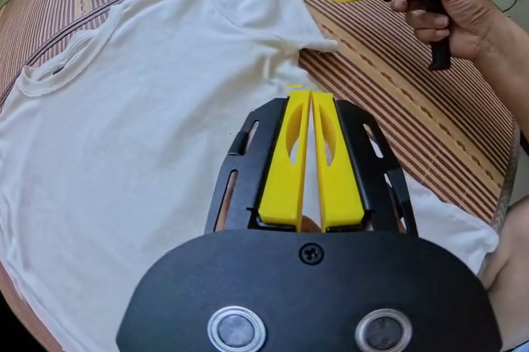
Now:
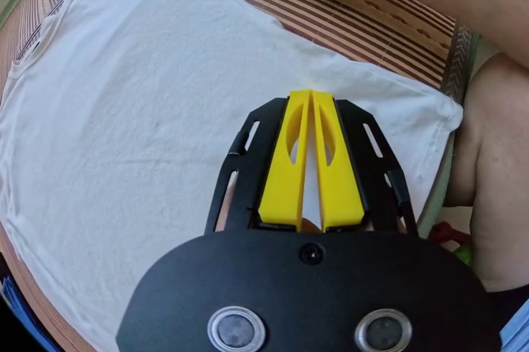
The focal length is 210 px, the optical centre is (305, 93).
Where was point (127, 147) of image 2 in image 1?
hidden
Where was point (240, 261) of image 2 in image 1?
on the gripper
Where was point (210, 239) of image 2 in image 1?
on the gripper
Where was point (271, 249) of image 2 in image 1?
on the gripper
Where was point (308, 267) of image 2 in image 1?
on the gripper
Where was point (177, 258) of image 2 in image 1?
on the gripper
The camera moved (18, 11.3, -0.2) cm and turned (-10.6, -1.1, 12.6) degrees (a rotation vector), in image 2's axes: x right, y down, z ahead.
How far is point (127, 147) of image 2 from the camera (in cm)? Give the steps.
Match in image 1: hidden, so can't triangulate
Depth ~ 20.5 cm
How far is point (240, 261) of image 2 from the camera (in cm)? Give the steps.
Match in image 1: it moves with the camera, so can't triangulate
Depth ~ 4.4 cm
